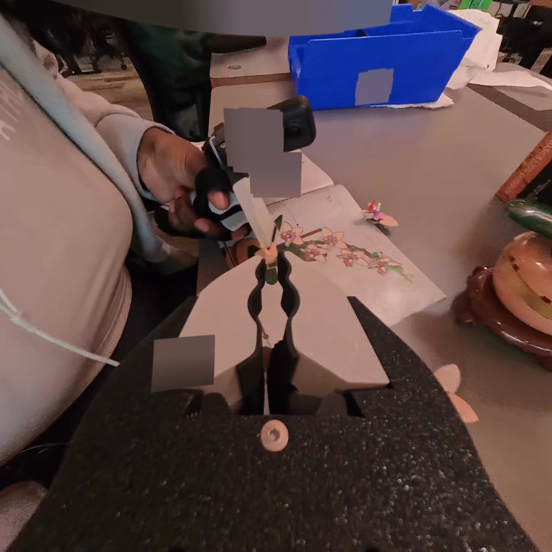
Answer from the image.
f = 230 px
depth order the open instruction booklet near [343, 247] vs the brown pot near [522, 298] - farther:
the open instruction booklet
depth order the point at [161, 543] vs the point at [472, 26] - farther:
the point at [472, 26]
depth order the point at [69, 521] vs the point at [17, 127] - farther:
the point at [17, 127]
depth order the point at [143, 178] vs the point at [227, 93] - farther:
the point at [227, 93]
